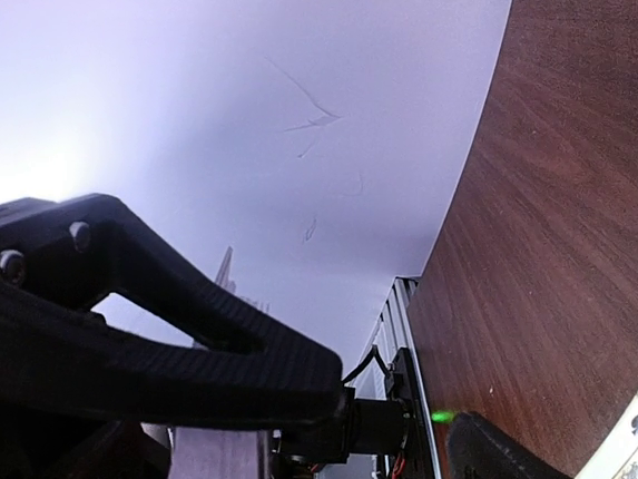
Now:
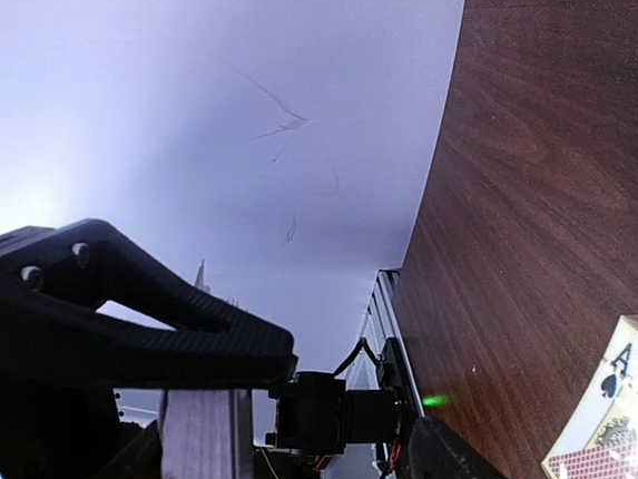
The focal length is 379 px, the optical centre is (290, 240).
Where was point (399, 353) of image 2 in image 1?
[410, 364]
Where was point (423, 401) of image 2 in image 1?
[433, 416]
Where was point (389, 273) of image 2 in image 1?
[405, 281]
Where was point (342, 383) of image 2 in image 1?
[351, 391]
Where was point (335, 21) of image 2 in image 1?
[375, 18]
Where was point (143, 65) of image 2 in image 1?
[172, 47]
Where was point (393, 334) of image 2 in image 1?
[406, 344]
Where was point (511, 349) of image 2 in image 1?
[534, 373]
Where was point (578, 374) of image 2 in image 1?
[605, 407]
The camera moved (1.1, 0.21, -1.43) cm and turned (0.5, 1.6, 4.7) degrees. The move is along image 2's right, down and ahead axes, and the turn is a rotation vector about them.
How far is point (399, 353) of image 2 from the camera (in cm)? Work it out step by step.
Same point in image 1: (410, 364)
Lens distortion: too large to triangulate
Depth ~ 42.9 cm
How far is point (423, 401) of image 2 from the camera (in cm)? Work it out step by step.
Same point in image 1: (433, 416)
Lens distortion: too large to triangulate
Depth ~ 34.9 cm
